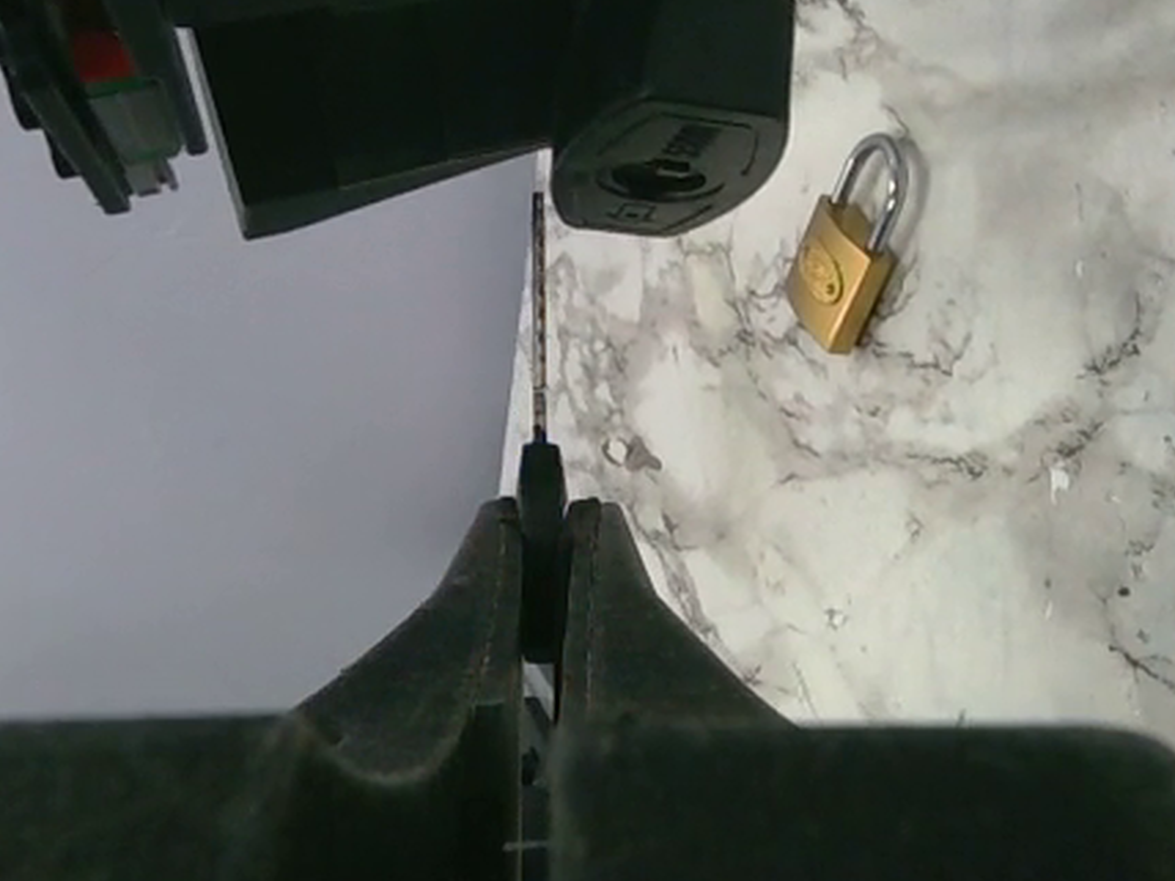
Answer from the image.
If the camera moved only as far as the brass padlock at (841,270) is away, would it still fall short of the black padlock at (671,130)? no
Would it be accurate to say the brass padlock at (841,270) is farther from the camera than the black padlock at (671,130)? yes
